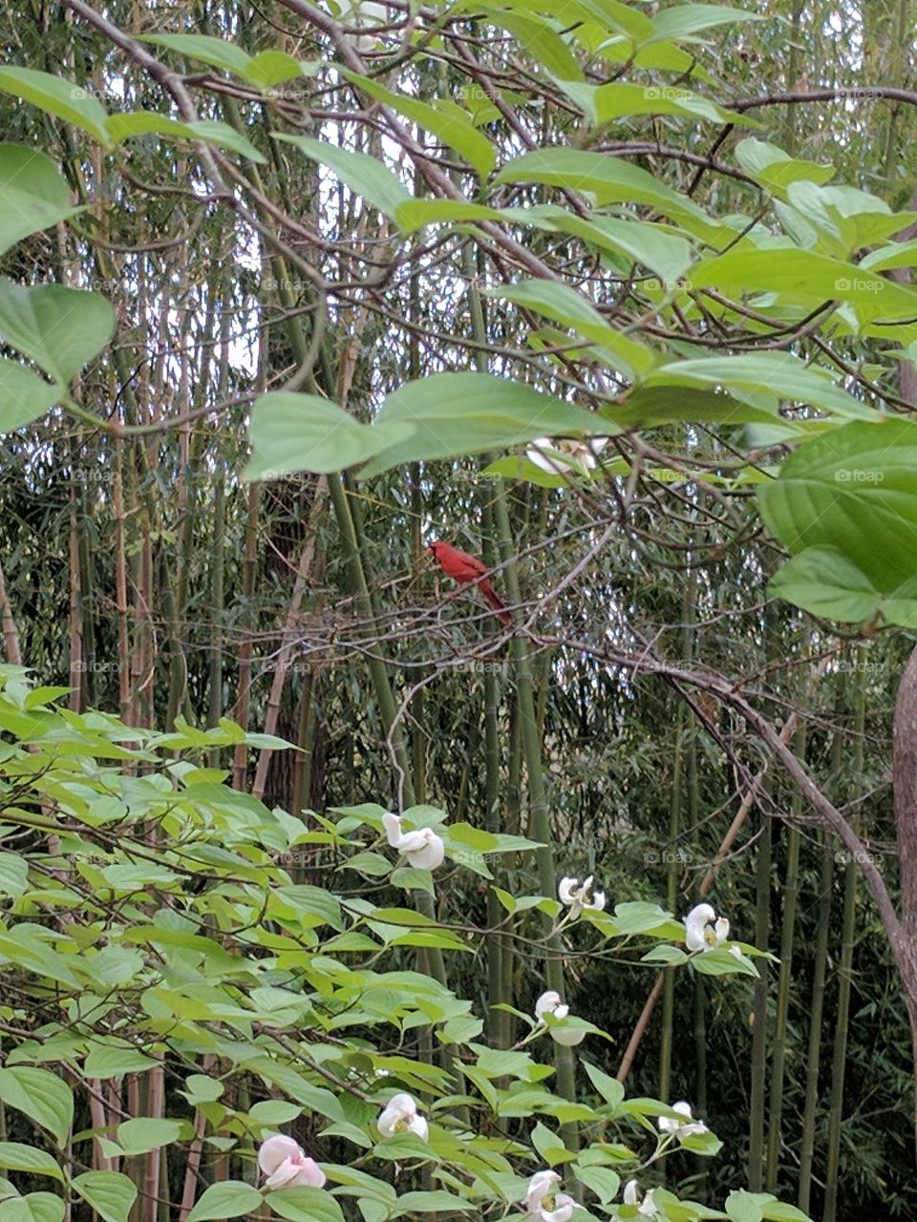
What's the physical length of the red cardinal?

0.7 ft

Which sits further from the lens, the red cardinal or the green bamboo cane located at (527, 737)?

The green bamboo cane

How far into the scene is the bamboo stalk located at (782, 978), counting from the camera?

15.6 ft

